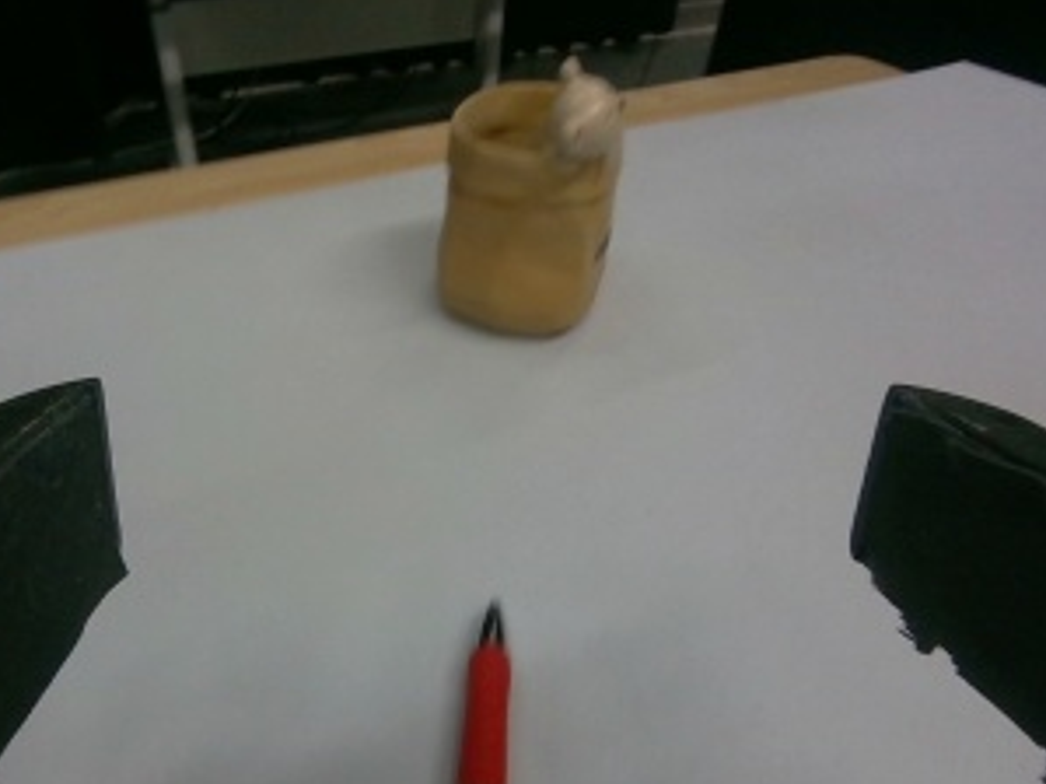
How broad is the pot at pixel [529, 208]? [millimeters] About 65 mm, judging by the image.
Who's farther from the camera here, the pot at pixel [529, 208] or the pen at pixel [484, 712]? The farther one is the pot.
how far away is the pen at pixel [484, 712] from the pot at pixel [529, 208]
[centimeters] About 17.8 cm apart.
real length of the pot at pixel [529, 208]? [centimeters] It comes to about 11.0 cm.
